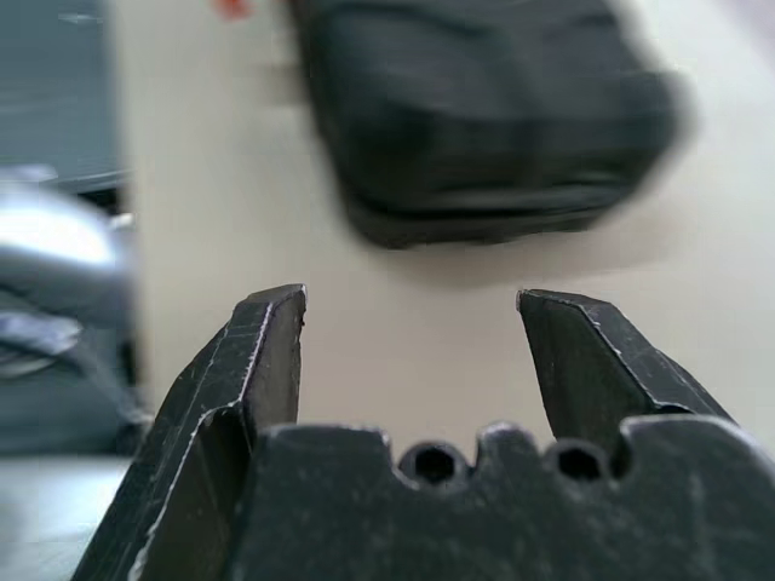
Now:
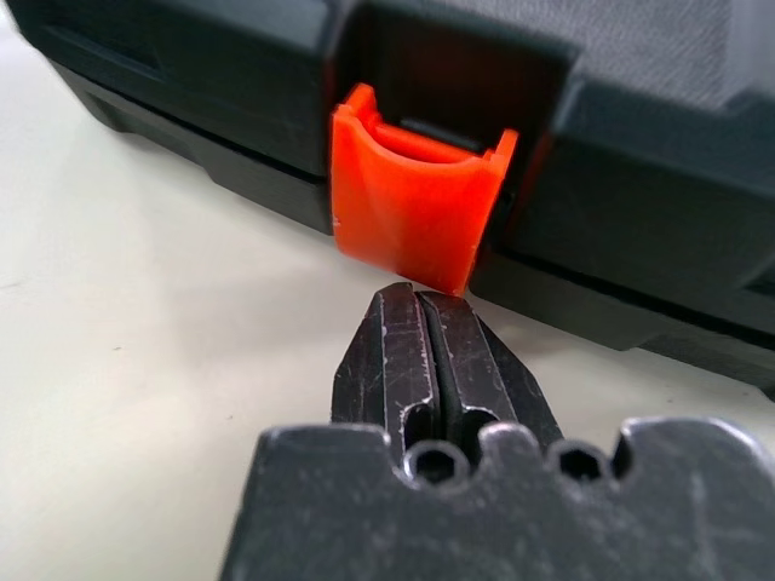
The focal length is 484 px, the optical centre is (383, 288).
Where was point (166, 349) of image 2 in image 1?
[247, 198]
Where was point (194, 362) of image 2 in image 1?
[262, 207]
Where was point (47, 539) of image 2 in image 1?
[181, 274]
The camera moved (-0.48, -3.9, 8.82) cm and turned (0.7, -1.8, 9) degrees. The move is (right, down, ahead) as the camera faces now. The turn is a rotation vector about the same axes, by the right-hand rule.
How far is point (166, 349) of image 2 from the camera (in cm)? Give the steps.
In image 1: (247, 198)
Lens distortion: small
Without the rotation = (247, 198) rotated by (-0.7, 1.8, -9) degrees = (252, 226)
Shift in y = 226 - 349 = -123 px
Pixels from centre = 226 - 288 = -62 px
Depth = (focal length * move down - pixels from centre * move ahead) / shift = (484 * (-3.9) - (-62) * 8.82) / (-123) = (-1887.6 - (-546.84)) / (-123) = -1340.76 / (-123) = 10.9 cm
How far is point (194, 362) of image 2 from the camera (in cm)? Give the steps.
In image 1: (262, 207)
Lens distortion: small
Without the rotation = (262, 207) rotated by (-0.7, 1.8, -9) degrees = (268, 232)
Shift in y = 232 - 362 = -130 px
Pixels from centre = 232 - 288 = -56 px
Depth = (focal length * move down - pixels from centre * move ahead) / shift = (484 * (-3.9) - (-56) * 8.82) / (-130) = (-1887.6 - (-493.92)) / (-130) = -1393.68 / (-130) = 10.7 cm
